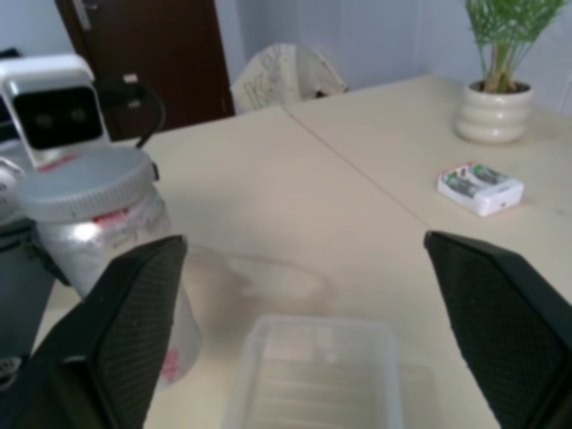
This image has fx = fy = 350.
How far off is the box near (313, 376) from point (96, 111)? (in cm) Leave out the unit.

23.1

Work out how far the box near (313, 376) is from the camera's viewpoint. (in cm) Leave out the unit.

25.9

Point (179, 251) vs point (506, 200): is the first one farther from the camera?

No

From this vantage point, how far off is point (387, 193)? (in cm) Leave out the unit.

45.1

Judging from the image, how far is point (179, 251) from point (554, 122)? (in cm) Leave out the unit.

68.2

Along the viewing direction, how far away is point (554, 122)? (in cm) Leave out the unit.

57.0

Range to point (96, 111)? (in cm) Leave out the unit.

21.0

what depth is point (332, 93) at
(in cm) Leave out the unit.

125.0

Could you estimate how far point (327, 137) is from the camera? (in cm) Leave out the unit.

61.7

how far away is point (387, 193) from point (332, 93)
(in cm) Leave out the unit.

89.1

